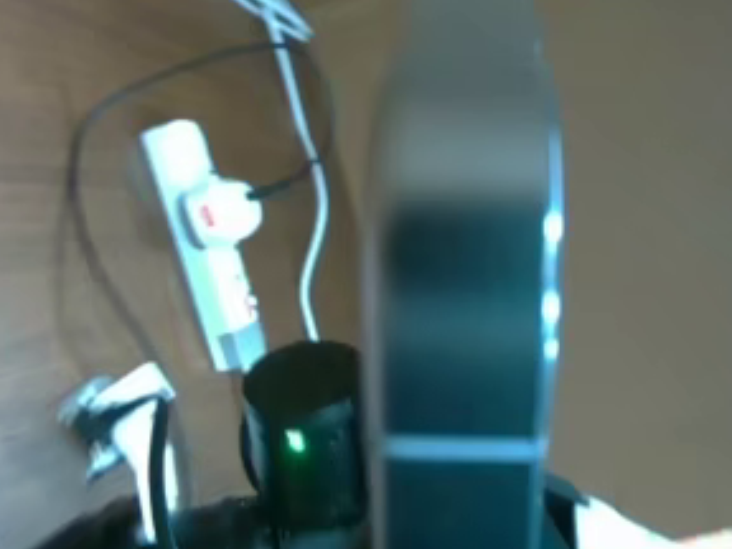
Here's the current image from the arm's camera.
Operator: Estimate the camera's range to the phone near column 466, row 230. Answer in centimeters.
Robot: Estimated at 4.9 centimeters.
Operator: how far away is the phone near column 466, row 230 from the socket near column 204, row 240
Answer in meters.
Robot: I get 0.619 meters.
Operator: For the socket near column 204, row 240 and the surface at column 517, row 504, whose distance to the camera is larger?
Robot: The socket near column 204, row 240 is farther.
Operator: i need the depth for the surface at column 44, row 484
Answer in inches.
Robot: 19.0 inches from the camera.
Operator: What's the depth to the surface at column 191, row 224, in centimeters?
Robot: It's about 65.5 centimeters away.
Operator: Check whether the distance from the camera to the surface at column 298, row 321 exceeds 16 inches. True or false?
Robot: true
